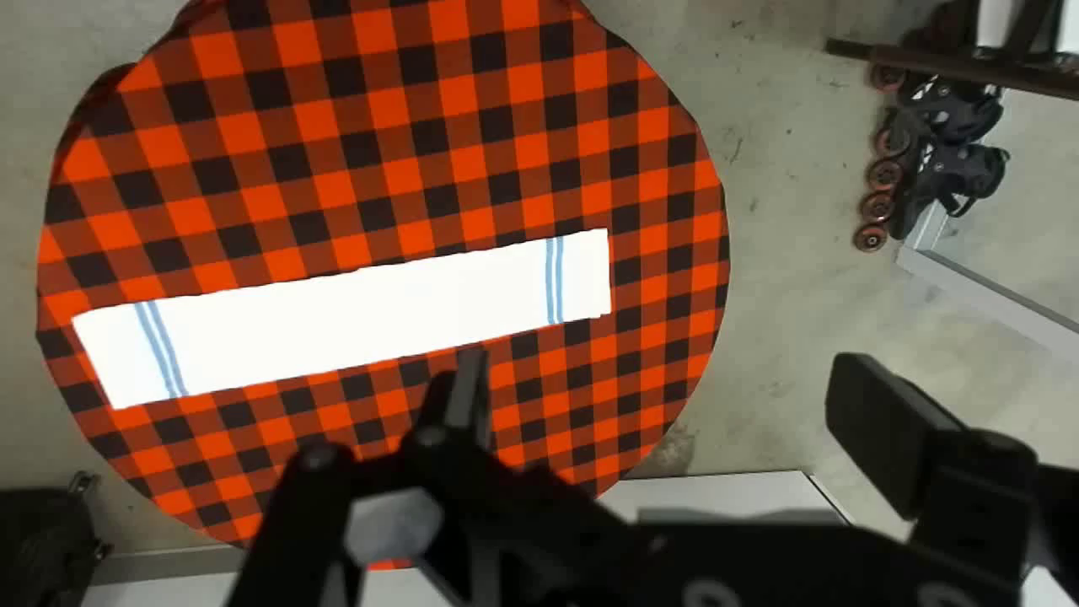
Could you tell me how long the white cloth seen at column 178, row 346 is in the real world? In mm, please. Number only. 658
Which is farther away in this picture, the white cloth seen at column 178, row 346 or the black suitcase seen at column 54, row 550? black suitcase
